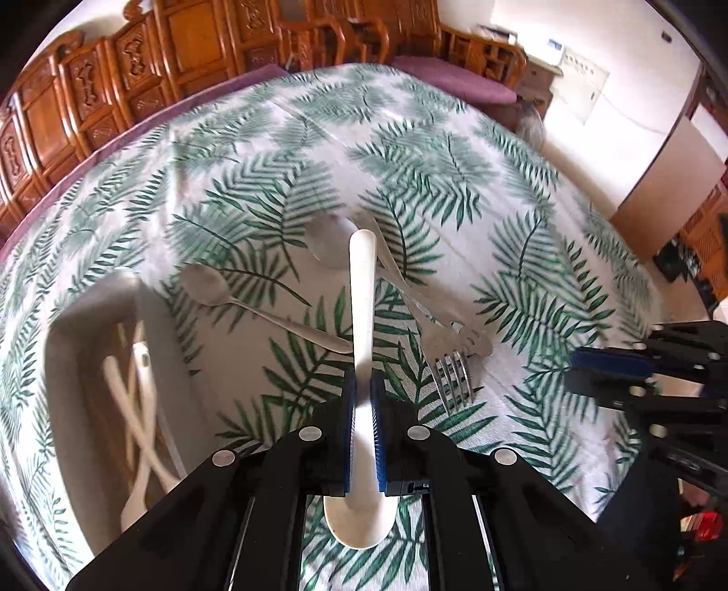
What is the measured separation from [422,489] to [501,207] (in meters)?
0.280

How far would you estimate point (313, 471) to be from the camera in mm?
71

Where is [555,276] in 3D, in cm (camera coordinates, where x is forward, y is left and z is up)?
(22.3, -18.5, 3.2)

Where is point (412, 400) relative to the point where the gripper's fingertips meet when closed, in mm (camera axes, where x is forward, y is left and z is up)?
(39, -31, -23)

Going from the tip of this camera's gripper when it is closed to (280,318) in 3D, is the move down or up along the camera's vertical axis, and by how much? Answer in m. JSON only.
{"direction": "up", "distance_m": 0.028}

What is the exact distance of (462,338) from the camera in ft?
0.622

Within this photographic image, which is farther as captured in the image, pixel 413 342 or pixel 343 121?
pixel 343 121

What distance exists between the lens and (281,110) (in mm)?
336

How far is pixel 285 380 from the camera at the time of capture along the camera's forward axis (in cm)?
17.1

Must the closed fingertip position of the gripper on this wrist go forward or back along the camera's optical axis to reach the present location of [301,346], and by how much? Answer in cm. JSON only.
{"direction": "forward", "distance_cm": 5.1}

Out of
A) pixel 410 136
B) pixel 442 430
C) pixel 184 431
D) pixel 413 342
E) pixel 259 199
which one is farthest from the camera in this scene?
pixel 410 136

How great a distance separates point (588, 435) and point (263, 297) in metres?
0.283

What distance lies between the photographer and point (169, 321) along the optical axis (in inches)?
6.79

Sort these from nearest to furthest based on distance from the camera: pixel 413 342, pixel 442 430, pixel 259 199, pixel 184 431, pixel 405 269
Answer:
pixel 184 431, pixel 442 430, pixel 413 342, pixel 405 269, pixel 259 199

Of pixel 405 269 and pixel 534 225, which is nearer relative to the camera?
pixel 405 269

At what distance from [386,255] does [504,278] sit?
0.104 meters

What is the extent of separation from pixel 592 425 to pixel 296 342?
247 mm

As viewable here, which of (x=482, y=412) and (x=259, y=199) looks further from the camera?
(x=259, y=199)

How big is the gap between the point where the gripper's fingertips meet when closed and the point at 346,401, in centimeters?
3.1

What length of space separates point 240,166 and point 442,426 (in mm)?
322

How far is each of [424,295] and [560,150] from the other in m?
1.801

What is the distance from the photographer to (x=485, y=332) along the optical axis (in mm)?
193

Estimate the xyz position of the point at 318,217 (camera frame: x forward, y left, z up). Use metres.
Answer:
(0.224, 0.038, 0.077)

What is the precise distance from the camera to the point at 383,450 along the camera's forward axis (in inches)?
3.05

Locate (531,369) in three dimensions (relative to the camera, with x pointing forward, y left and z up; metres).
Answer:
(0.181, -0.127, -0.045)

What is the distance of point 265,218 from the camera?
0.757ft

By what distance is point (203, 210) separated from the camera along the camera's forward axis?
9.24 inches
